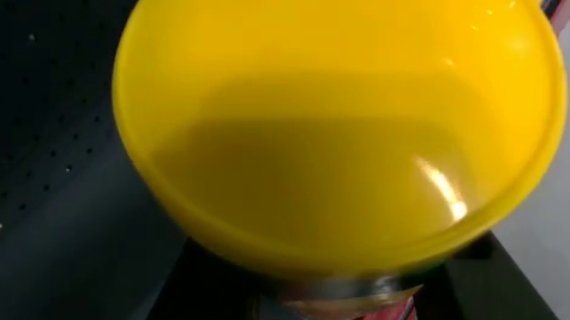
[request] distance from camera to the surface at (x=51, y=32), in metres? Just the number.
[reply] 0.328
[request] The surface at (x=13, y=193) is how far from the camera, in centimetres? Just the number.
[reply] 36.2
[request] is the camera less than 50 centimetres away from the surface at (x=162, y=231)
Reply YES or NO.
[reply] YES
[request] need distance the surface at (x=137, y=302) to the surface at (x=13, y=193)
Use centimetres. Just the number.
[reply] 15.8
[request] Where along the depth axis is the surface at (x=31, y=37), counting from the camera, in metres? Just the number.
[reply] 0.321
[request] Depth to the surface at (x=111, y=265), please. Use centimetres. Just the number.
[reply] 34.4
